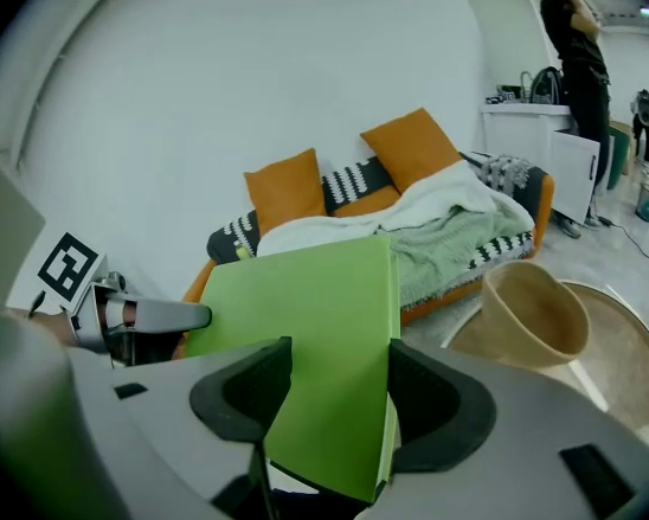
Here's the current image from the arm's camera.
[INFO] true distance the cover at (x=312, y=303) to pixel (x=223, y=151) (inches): 42
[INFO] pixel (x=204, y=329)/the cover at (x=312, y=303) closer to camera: cover at (x=312, y=303)
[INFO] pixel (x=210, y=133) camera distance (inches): 29
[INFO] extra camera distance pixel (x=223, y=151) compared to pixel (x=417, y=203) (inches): 5
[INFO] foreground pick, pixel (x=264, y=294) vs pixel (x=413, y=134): pixel (x=264, y=294)
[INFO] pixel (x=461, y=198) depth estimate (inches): 22
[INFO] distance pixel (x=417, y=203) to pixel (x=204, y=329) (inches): 31
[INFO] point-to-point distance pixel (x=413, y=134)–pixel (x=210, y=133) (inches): 41
